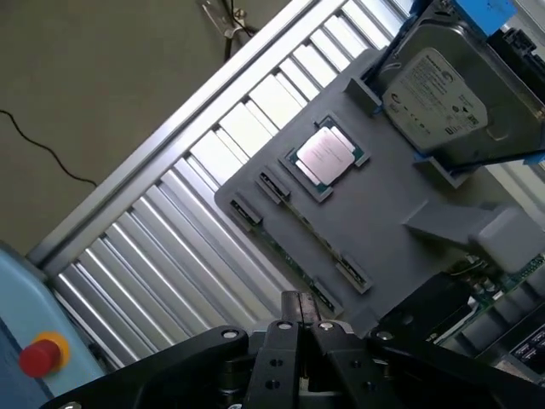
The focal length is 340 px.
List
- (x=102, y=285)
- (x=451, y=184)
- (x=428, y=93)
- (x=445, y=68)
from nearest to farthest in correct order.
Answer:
(x=445, y=68) → (x=428, y=93) → (x=451, y=184) → (x=102, y=285)

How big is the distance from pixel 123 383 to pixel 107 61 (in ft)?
4.593

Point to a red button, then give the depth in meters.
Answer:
[38,356], 0.285 meters

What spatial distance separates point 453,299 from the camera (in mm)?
253

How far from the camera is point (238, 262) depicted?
0.334 metres

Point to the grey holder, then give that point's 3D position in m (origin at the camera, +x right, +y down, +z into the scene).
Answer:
(383,221), at (0.105, 0.013, 0.316)

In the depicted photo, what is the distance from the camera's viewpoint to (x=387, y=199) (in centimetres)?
31.5

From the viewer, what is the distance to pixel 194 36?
1184 millimetres

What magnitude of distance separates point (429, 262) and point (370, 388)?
272 mm

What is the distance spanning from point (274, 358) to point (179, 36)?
1.325m

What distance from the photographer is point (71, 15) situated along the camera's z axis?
1226 mm

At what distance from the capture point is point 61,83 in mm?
1239

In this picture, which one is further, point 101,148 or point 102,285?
point 101,148

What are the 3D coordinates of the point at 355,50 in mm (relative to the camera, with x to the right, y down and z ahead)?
(80, -150, 317)

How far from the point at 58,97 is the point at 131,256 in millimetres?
1207

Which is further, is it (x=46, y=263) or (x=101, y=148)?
(x=101, y=148)

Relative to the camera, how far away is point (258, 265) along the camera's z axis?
13.09 inches

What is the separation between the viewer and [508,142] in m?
0.197

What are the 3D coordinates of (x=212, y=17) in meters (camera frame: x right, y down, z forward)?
(-0.208, -0.670, 1.166)

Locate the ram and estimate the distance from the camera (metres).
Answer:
[294,257], 0.323 metres

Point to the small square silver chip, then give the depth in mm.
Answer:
(326, 156), 302 mm
